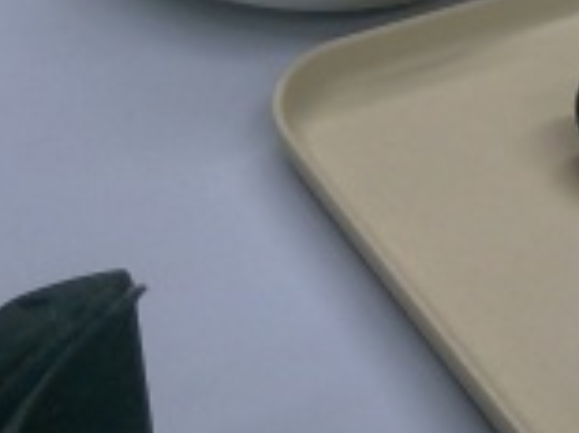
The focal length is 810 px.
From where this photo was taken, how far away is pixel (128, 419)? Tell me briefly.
The depth of pixel (128, 419) is 88 millimetres.
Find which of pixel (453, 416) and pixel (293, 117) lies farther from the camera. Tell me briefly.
When pixel (453, 416) and pixel (293, 117) are compared by camera distance, the farther is pixel (293, 117).
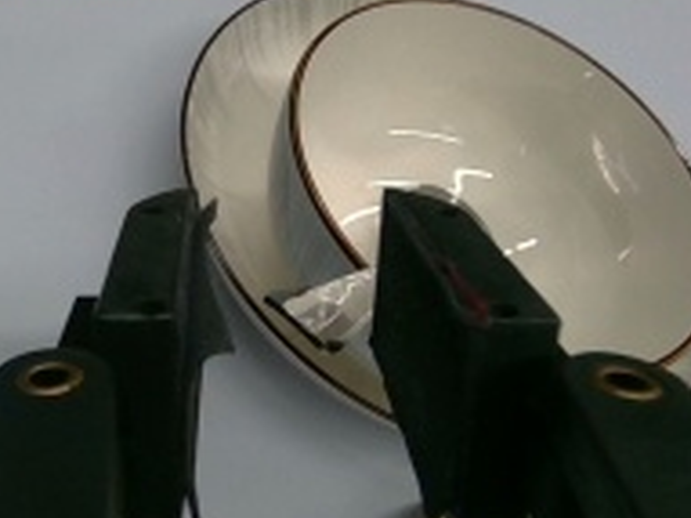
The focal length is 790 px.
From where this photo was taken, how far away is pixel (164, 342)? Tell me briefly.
The depth of pixel (164, 342) is 76 millimetres.
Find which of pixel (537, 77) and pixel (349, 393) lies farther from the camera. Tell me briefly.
When pixel (537, 77) and pixel (349, 393) are compared by camera distance, the farther is pixel (537, 77).
